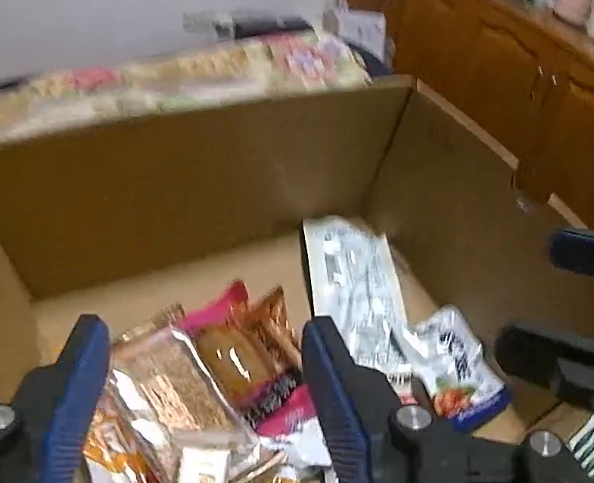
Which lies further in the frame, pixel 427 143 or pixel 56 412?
pixel 427 143

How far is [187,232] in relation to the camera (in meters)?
0.306

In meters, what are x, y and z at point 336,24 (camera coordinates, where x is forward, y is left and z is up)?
(1.902, -0.205, 0.947)

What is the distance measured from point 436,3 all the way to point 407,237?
1567 mm

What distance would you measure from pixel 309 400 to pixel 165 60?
104.1 cm

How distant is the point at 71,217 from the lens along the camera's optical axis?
0.811 feet

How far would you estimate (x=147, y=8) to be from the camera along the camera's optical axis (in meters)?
1.665

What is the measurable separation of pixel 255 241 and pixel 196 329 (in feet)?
0.334

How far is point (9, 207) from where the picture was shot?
0.219 m

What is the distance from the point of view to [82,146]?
0.729 feet

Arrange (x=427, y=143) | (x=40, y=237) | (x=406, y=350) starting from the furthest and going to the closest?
(x=427, y=143)
(x=406, y=350)
(x=40, y=237)

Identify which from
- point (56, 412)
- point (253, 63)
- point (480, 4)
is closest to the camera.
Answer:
point (56, 412)

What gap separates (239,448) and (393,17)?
1949mm

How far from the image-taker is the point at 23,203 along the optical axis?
224 mm

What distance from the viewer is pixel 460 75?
1.592 m

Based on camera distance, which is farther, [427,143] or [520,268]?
[427,143]

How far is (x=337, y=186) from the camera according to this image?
0.355 meters

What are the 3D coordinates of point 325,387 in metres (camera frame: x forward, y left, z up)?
(0.106, -0.008, -0.034)

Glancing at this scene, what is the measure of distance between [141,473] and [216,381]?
63mm

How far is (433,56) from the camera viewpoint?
5.491ft

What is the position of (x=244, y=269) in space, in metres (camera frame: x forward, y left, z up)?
(0.334, 0.038, -0.020)

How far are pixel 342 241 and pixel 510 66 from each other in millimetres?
1377

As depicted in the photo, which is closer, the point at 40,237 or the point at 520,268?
the point at 40,237
